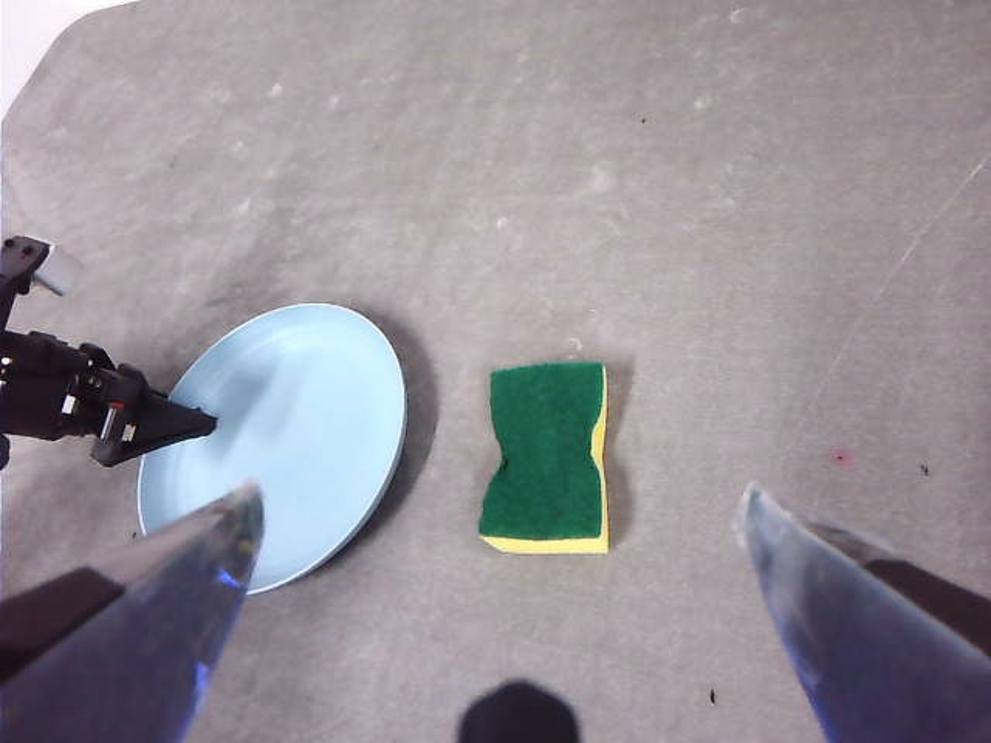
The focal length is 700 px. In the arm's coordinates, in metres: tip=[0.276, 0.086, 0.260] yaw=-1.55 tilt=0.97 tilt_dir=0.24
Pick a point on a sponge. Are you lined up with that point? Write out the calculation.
Sponge: pixel (545, 506)
Spot straight below the gripper: (662, 692)
Error right in the image: about -0.045 m
Error up in the image: about 0.083 m
Image right, in the arm's axes = (cos(yaw), sin(yaw)) = (cos(-1.55), sin(-1.55)) = (0.021, -1.000)
Image up, in the arm's axes = (-sin(yaw), cos(yaw)) = (1.000, 0.021)
Move = error right * image right + error up * image up = -0.045 * (0.021, -1.000) + 0.083 * (1.000, 0.021) = (0.082, 0.047) m
Goal = tip + move = (0.276, 0.086) + (0.082, 0.047) = (0.358, 0.133) m
Length of the move = sqrt(0.082^2 + 0.047^2) = 0.095 m
Lined up (within 0.02 m)? 0.095 >= 0.02, so no
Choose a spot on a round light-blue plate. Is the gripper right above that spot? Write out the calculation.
Round light-blue plate: pixel (301, 386)
Spot straight below the gripper: (662, 692)
Error right in the image: about -0.225 m
Error up in the image: about 0.201 m
Image right, in the arm's axes = (cos(yaw), sin(yaw)) = (cos(-1.55), sin(-1.55)) = (0.021, -1.000)
Image up, in the arm's axes = (-sin(yaw), cos(yaw)) = (1.000, 0.021)
Move = error right * image right + error up * image up = -0.225 * (0.021, -1.000) + 0.201 * (1.000, 0.021) = (0.196, 0.229) m
Goal = tip + move = (0.276, 0.086) + (0.196, 0.229) = (0.472, 0.315) m
Length of the move = sqrt(0.196^2 + 0.229^2) = 0.301 m
Lined up (within 0.02 m)? 0.301 >= 0.02, so no
